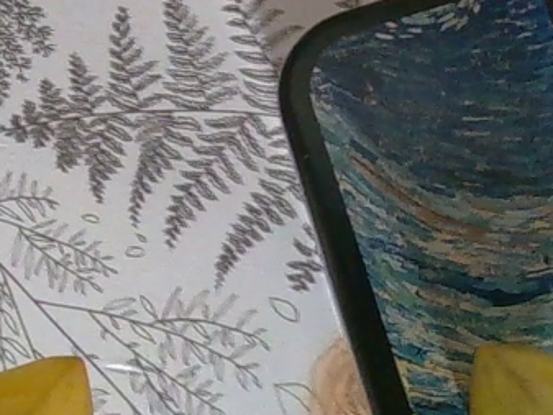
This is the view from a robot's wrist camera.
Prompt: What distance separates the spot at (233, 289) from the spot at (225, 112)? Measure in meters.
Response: That's roughly 0.053 meters.

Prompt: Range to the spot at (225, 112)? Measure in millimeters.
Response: Looks like 192 millimeters.

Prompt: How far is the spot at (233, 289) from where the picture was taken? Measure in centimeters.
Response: I'd say 18.6 centimeters.

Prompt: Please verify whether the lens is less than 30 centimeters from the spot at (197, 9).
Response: yes

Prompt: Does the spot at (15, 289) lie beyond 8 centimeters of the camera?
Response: yes

